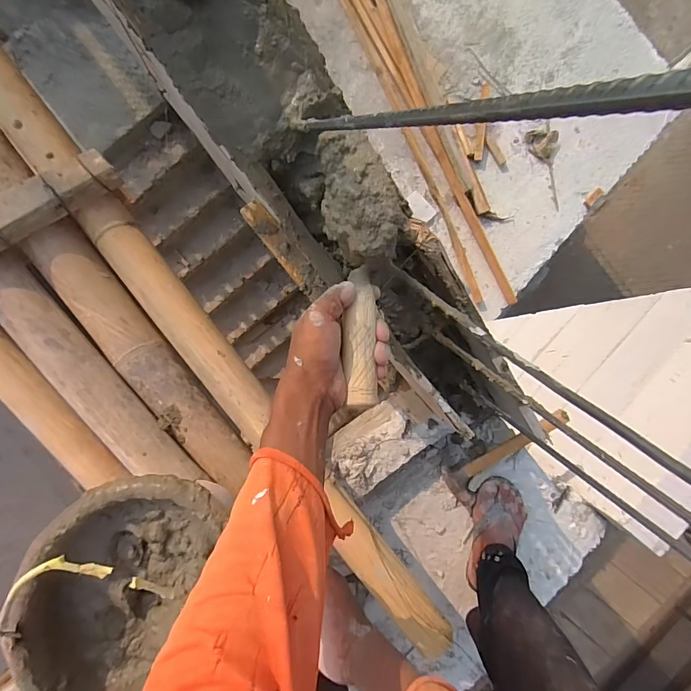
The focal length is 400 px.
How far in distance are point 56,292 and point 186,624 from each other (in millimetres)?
591

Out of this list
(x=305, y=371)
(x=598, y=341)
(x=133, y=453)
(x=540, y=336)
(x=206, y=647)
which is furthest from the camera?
(x=540, y=336)

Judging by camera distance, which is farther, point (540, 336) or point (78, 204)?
point (540, 336)

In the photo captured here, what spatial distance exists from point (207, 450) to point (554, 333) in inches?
52.82

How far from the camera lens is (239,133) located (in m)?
0.426

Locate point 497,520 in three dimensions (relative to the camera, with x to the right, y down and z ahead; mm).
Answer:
(299, 343, 792)

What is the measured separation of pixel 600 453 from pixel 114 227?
721mm

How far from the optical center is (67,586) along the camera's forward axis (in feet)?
1.512

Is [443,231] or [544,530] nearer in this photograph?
[544,530]

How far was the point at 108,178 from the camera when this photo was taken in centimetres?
63.1

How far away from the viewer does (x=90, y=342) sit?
0.640 m

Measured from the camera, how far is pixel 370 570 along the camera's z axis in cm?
66.5

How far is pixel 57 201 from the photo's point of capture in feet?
1.998

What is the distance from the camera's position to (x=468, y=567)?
0.820m

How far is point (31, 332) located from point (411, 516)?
749mm

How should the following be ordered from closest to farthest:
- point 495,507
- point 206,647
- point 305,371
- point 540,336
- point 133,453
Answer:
point 206,647
point 305,371
point 133,453
point 495,507
point 540,336

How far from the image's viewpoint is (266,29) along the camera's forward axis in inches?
15.64

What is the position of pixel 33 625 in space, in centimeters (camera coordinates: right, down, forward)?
(-33.0, 29.6, 42.7)

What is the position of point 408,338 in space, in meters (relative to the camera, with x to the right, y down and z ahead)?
(0.093, -0.010, 0.596)

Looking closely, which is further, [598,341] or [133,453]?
[598,341]

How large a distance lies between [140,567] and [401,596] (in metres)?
0.407

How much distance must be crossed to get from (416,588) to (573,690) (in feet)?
0.884

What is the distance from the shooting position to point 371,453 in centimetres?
76.1
